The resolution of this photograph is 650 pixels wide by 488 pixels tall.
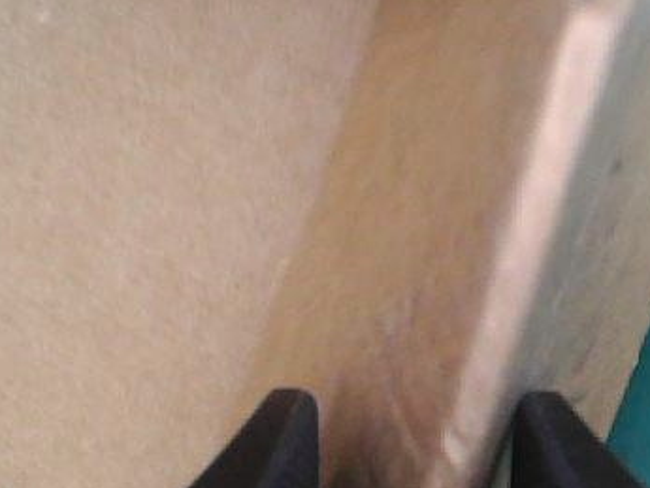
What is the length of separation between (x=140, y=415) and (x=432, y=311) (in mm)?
147

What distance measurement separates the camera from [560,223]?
0.107m

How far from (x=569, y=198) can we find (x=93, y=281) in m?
0.175

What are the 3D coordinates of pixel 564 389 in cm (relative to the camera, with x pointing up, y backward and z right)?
(-2.1, -13.5, 3.5)

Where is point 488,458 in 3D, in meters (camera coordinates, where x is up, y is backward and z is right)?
(-0.026, -0.111, 0.020)

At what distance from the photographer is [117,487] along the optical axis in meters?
0.255

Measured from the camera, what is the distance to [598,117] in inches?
4.14

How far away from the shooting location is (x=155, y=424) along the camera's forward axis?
0.247 metres

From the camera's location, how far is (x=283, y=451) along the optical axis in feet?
0.330

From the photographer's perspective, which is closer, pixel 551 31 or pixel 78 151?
pixel 551 31

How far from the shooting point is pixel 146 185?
0.244 metres

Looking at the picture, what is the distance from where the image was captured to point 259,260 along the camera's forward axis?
8.90 inches

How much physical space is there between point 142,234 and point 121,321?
0.079 ft

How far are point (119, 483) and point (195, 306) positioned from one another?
0.055 metres

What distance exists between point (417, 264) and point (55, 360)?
161 millimetres

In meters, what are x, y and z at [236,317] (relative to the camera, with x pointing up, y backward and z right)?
(-0.018, -0.231, -0.021)

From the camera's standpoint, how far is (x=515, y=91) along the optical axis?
114 millimetres

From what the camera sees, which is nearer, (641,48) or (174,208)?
(641,48)

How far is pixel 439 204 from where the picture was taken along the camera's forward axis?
0.425 feet
